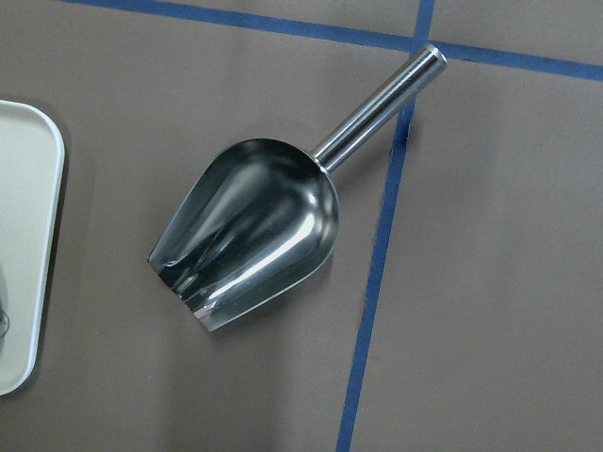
Q1. the depth at the surface at (271, 200) (cm)?
A1. Roughly 27.2 cm.

Q2. Work out how far the steel scoop at (249, 226) is from the camera's viewpoint. Measure in cm.
A2. I'd say 27.5 cm.

Q3. How far does the surface at (100, 399) lie from the point of view of this shot (cm)?
A3. 31.4 cm.

Q4. Check whether the distance from the camera to the surface at (565, 369) is below 20 cm. Reply YES or NO.
A4. NO

Q5. Measure how far the steel scoop at (249, 226) and the surface at (9, 135) are from each other. Measure in cm.
A5. About 17.7 cm, straight-line.

Q6. How far back from the lens is the surface at (9, 135) (cm)?
A6. Its depth is about 29.4 cm.

